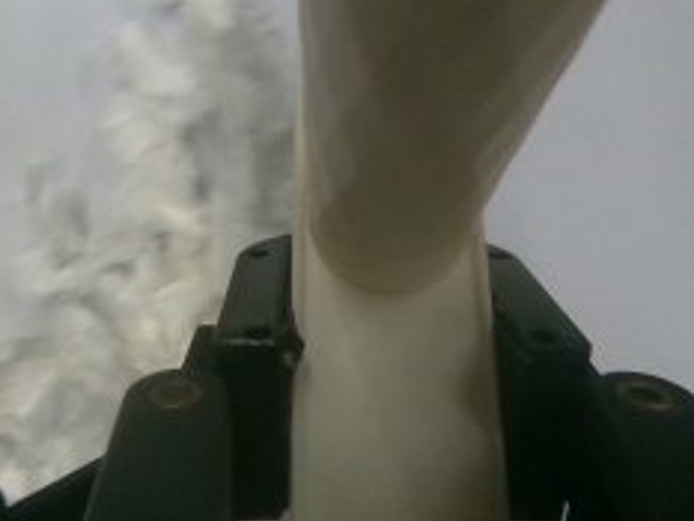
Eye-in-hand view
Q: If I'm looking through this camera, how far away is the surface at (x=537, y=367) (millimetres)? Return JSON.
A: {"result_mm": 79}
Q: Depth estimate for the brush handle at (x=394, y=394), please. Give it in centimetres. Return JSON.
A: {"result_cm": 8.3}
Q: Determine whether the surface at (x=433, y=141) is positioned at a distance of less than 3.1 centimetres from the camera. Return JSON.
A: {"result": false}
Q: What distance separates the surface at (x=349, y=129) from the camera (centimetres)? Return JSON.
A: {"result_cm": 6.4}
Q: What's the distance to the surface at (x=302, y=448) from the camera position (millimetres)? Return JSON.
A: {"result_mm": 80}
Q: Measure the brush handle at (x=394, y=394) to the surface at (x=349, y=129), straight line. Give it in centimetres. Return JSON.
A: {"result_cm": 3.6}
